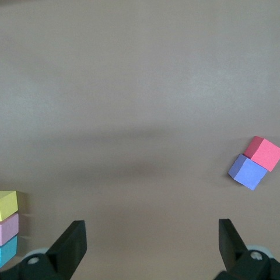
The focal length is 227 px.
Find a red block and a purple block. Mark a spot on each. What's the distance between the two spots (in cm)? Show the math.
Red block: pixel (266, 153), depth ~ 53.6 cm
Purple block: pixel (248, 172), depth ~ 54.0 cm
Offset across the image ~ 6.2 cm
Depth offset = 54.0 - 53.6 = 0.4 cm
Total distance = sqrt(offset across the image**2 + depth offset**2) = sqrt(6.2**2 + 0.4**2) = 6.2 cm
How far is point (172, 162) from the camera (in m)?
0.606
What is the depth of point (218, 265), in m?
0.643
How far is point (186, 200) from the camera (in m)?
0.619
